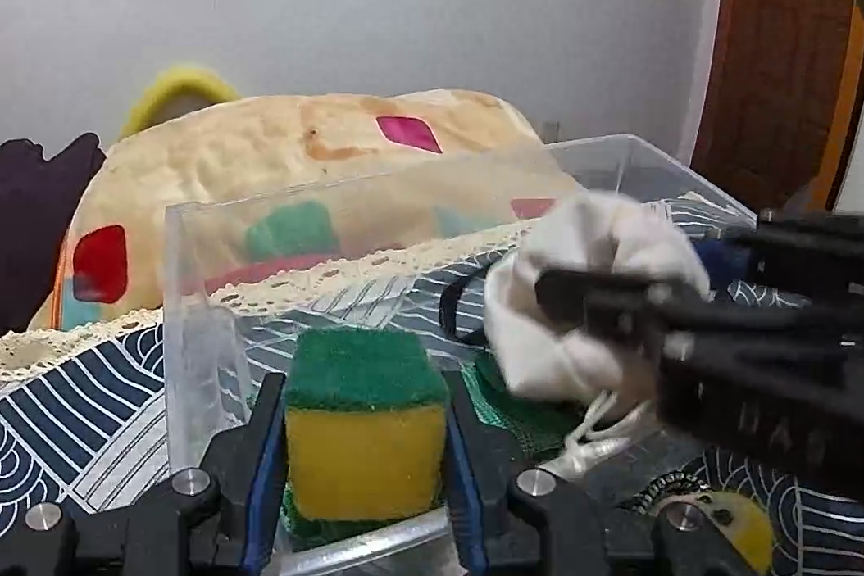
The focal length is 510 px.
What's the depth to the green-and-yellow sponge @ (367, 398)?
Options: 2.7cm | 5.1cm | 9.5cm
9.5cm

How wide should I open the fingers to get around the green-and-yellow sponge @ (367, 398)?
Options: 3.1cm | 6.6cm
3.1cm

